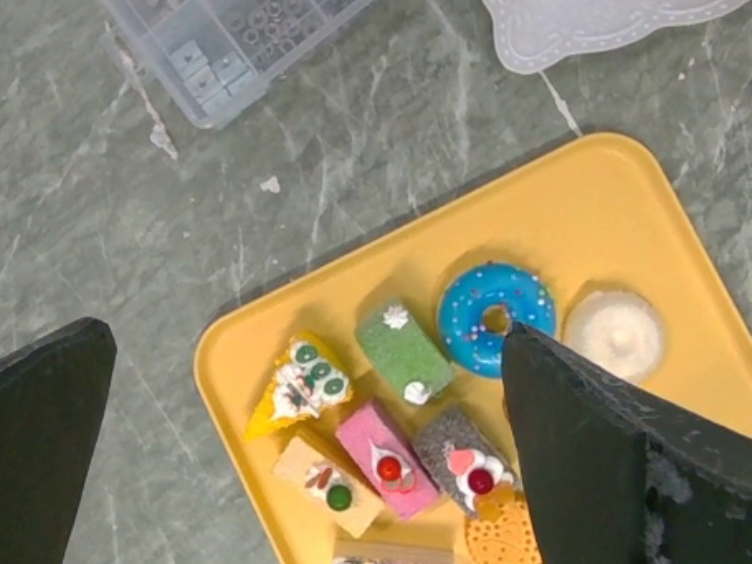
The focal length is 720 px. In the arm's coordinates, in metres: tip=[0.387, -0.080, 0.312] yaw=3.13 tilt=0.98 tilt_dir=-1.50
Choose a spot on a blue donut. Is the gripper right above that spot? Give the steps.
Blue donut: pixel (491, 285)
Going straight down, the gripper lands at: (375, 321)
Offset right in the picture ≈ 0.066 m
Offset up in the picture ≈ 0.022 m
Picture right, in the arm's axes = (cos(yaw), sin(yaw)) = (cos(3.13), sin(3.13)) = (-1.000, 0.012)
Picture up, in the arm's axes = (-sin(yaw), cos(yaw)) = (-0.012, -1.000)
Move = offset right × picture right + offset up × picture up = 0.066 × (-1.000, 0.012) + 0.022 × (-0.012, -1.000) = (-0.066, -0.021) m
New position = tip + move = (0.387, -0.080) + (-0.066, -0.021) = (0.321, -0.101) m
Length of the move = √((-0.066)² + (-0.021)²) = 0.069 m
Lined up (within 0.02 m)? 0.069 ≥ 0.02, so no
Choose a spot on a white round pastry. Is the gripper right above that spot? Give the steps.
White round pastry: pixel (613, 331)
Going straight down, the gripper lands at: (375, 321)
Offset right in the picture ≈ 0.134 m
Offset up in the picture ≈ -0.004 m
Picture right, in the arm's axes = (cos(yaw), sin(yaw)) = (cos(3.13), sin(3.13)) = (-1.000, 0.012)
Picture up, in the arm's axes = (-sin(yaw), cos(yaw)) = (-0.012, -1.000)
Move = offset right × picture right + offset up × picture up = 0.134 × (-1.000, 0.012) + (-0.004) × (-0.012, -1.000) = (-0.134, 0.006) m
New position = tip + move = (0.387, -0.080) + (-0.134, 0.006) = (0.253, -0.074) m
Length of the move = √((-0.134)² + 0.006²) = 0.134 m
Lined up (within 0.02 m)? 0.134 ≥ 0.02, so no
